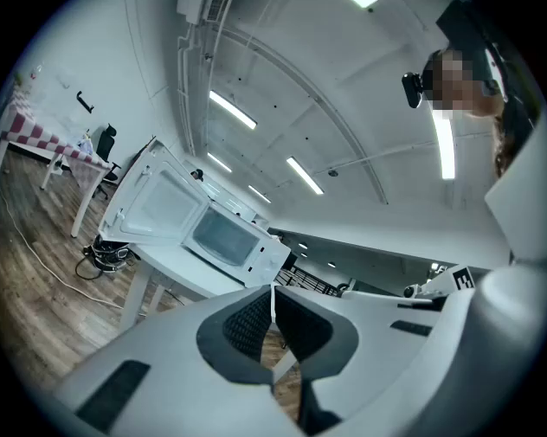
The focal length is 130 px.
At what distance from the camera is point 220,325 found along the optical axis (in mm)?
51

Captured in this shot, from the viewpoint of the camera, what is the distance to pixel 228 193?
5808 millimetres

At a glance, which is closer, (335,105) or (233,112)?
(335,105)

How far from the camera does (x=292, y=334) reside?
2.93 inches

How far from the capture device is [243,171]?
603.5cm

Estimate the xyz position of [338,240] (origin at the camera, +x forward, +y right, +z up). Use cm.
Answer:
(318.1, 171.2, -56.7)

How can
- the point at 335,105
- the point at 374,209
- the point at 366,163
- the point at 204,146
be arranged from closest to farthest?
the point at 335,105
the point at 366,163
the point at 374,209
the point at 204,146

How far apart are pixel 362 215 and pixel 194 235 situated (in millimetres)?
3627

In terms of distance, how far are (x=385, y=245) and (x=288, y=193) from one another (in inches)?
159.86

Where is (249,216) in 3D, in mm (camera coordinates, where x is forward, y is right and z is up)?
(5952, -1097, 80)

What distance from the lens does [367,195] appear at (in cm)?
299.0

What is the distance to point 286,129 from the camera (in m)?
3.01

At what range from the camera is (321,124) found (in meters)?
2.39

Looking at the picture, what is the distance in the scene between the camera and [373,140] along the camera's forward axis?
1882 mm

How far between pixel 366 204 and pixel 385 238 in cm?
111.3

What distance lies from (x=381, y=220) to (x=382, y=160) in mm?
1352

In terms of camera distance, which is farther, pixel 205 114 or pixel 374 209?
pixel 205 114

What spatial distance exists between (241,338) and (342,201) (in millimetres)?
4314

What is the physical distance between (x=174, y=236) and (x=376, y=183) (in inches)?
139.36

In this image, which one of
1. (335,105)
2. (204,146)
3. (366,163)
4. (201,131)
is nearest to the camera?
(335,105)

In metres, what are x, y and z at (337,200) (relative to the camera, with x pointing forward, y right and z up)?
(3.911, 2.065, 0.588)

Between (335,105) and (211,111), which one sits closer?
(335,105)

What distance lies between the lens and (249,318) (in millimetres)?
74
